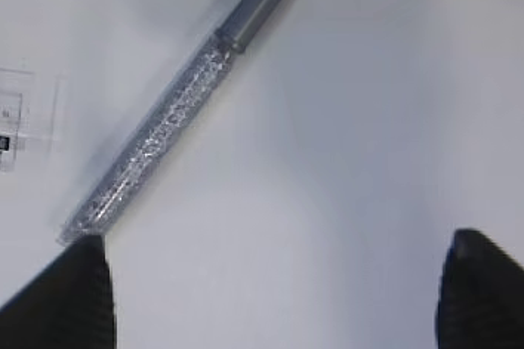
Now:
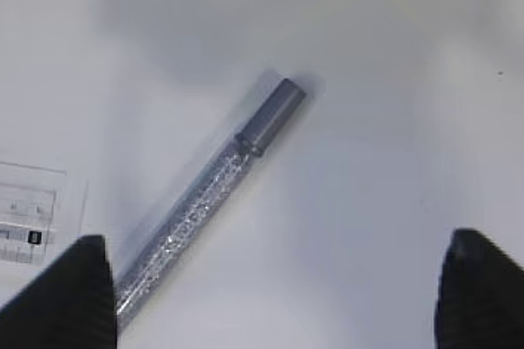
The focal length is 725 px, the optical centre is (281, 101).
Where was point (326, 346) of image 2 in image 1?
[315, 247]
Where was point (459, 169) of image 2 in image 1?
[455, 62]
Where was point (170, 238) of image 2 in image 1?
[149, 141]
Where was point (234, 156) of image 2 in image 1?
[214, 53]
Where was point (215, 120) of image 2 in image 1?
[192, 14]
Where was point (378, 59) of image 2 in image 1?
out of view
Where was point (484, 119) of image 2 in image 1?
[483, 8]
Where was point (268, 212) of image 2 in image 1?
[252, 111]
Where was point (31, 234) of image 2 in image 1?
out of view
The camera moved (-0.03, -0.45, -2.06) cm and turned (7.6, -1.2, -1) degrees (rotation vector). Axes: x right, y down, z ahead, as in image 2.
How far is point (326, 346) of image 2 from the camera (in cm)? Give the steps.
Match in image 1: (315, 247)
Lens distortion: small
Without the rotation = (315, 247) rotated by (-7.6, 1.2, 1) degrees = (328, 351)
Parallax in y = 351 - 346 = 5 px, too small to triangulate
Estimated depth ≈ 29.6 cm
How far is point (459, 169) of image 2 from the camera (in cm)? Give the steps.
Match in image 1: (455, 62)
Lens distortion: small
Without the rotation = (455, 62) rotated by (-7.6, 1.2, 1) degrees = (471, 162)
Parallax in x = 471 - 459 = 12 px
Pixels from centre = 471 - 281 = 190 px
Depth = (focal length * move right - pixels from centre * move ahead) / parallax = (725 * (-0.03) - 190 * (-2.06)) / 12 = (-21.75 - (-391.4)) / 12 = 369.65 / 12 = 30.8 cm
